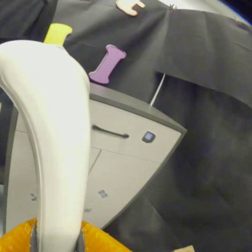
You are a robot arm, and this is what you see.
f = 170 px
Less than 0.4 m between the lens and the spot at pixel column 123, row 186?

no

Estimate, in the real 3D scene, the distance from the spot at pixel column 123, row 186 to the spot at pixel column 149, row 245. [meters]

It comes to 0.722 m.

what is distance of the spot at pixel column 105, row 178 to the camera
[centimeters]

Roughly 56.7 cm from the viewpoint.

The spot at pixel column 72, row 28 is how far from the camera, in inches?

It's 31.1 in away.

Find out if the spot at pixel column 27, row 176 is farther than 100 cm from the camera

no

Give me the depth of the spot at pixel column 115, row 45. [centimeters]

Around 95.0 cm.

